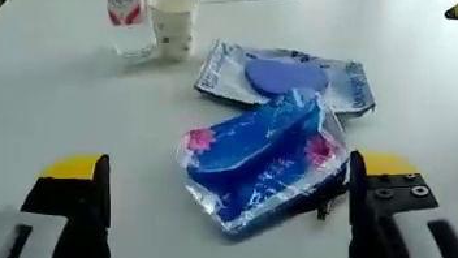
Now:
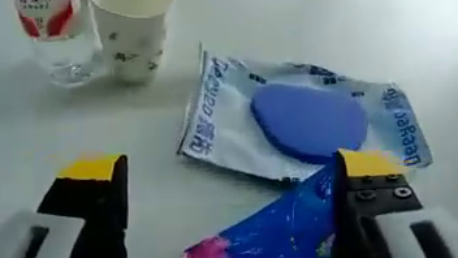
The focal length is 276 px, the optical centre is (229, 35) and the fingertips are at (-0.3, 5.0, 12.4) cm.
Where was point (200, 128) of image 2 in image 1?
[209, 77]
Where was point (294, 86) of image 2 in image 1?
[277, 61]
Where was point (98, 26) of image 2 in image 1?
[153, 22]
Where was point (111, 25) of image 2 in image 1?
[159, 18]
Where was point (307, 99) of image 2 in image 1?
[285, 68]
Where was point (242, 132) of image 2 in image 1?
[236, 82]
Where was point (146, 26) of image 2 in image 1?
[179, 19]
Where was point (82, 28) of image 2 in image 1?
[144, 21]
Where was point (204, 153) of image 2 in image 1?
[209, 88]
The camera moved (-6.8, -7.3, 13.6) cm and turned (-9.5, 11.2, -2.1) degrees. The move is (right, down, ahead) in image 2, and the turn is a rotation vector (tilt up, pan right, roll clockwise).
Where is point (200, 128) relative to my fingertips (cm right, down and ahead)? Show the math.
Match in image 1: (209, 77)
Lens distortion: small
Corrected for the turn = (209, 77) rotated by (9.5, -11.2, 2.1) degrees = (153, 30)
Disparity in y = 30 - 128 = -98 px
Pixels from centre = 30 - 35 = -5 px
Depth = (focal length * move down - pixels from centre * move ahead) / disparity = (276 * (-7.3) - (-5) * 13.6) / (-98) = (-2014.8 - (-68)) / (-98) = -1946.8 / (-98) = 19.9 cm
Right of the camera: about -2.2 cm
Down from the camera: about 7.0 cm
From the fingertips = (right, down, depth) - fingertips = (-2.2, 7.0, 19.9) - (-0.3, 5.0, 12.4) = (-1.9, 2.0, 7.5) cm
If I closed now, would that point be between the fingertips? no
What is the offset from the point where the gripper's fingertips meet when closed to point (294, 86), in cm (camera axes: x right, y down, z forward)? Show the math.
Match in image 1: (277, 61)
Lens distortion: small
Corrected for the turn = (277, 61) rotated by (9.5, -11.2, 2.1) degrees = (222, 16)
Disparity in x = 222 - 294 = -72 px
Pixels from centre = 222 - 229 = -7 px
Depth = (focal length * move right - pixels from centre * move ahead) / disparity = (276 * (-6.8) - (-7) * 13.6) / (-72) = (-1876.8 - (-95.2)) / (-72) = -1781.6 / (-72) = 24.7 cm
Right of the camera: about 6.0 cm
Down from the camera: about 4.8 cm
From the fingertips = (right, down, depth) - fingertips = (6.0, 4.8, 24.7) - (-0.3, 5.0, 12.4) = (6.3, -0.2, 12.3) cm
If I closed now, would that point be between the fingertips? no
